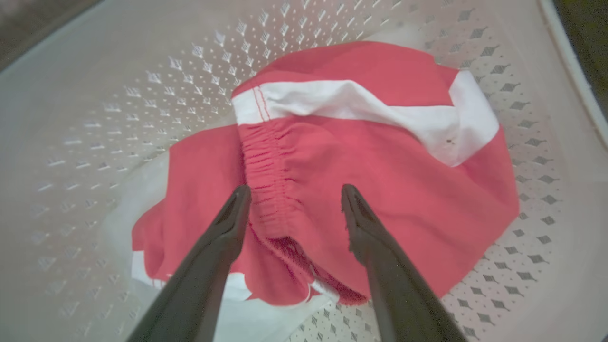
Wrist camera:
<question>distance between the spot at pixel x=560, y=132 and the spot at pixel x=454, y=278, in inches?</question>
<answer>Roughly 4.2 in.</answer>
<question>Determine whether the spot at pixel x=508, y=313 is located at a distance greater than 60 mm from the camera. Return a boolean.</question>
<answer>True</answer>
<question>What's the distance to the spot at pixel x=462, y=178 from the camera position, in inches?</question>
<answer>Roughly 5.6 in.</answer>
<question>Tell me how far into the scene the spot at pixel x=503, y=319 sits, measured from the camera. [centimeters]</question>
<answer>Roughly 13.2 cm.</answer>
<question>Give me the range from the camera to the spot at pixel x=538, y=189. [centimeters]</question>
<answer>Roughly 14.9 cm.</answer>
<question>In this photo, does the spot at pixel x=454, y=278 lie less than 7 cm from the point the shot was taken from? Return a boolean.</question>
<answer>False</answer>
